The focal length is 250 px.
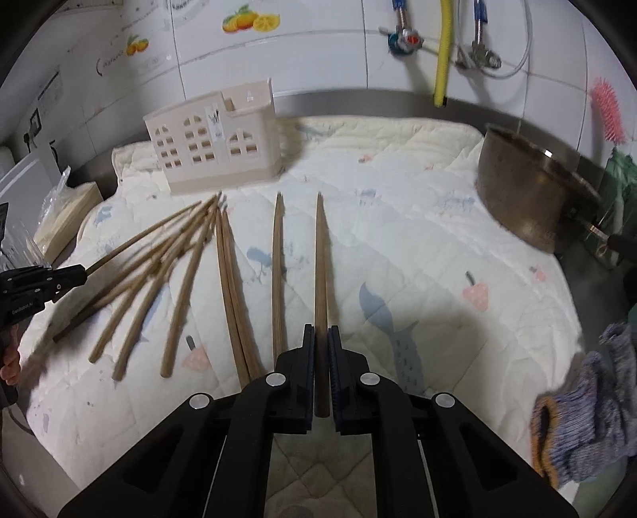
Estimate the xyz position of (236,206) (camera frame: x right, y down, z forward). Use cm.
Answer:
(-9.7, -7.8, 27.6)

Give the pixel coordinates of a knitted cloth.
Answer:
(585,406)

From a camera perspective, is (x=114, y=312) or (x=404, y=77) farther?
(x=404, y=77)

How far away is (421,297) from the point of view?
0.543 ft

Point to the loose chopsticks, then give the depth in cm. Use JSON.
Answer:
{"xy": [167, 267], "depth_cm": 21.0}

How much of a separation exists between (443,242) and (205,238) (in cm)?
23.7

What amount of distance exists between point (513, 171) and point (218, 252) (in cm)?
30.0

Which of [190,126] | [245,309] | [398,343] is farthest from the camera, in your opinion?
[190,126]

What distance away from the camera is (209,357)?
14.6 centimetres

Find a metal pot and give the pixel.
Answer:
[533, 191]

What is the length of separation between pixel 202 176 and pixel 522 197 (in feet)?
1.316

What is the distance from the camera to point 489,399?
10.7 cm

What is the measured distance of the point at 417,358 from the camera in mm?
135

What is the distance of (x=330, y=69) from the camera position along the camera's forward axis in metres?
0.298

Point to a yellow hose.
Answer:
(444,51)

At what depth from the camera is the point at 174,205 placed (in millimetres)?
307

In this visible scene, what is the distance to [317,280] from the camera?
0.173 meters

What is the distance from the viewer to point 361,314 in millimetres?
161

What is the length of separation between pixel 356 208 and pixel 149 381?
0.248 metres

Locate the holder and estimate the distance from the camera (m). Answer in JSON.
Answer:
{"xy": [215, 139], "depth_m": 0.265}

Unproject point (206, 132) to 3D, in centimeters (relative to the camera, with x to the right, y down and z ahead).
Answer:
(-14.4, -17.9, 25.5)

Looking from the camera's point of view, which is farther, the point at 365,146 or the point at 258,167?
the point at 365,146
